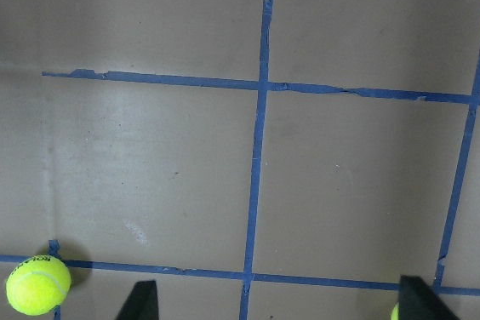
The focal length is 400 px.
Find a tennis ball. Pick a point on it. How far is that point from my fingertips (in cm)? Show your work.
Where the fingertips would meet: at (275, 287), depth ~ 16.0 cm
Tennis ball: at (38, 282), depth ~ 44.6 cm
Ahead = object depth - fingertip depth = 44.6 - 16.0 = 28.6 cm
Right of the fingertips ~ -24.6 cm
Down from the fingertips ~ 9.9 cm
Total distance = sqrt(ahead**2 + right**2 + down**2) = sqrt(28.6**2 + (-24.6)**2 + 9.9**2) = 39.0 cm
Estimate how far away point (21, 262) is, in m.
0.50
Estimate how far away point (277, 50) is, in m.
0.43
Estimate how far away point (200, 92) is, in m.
0.45
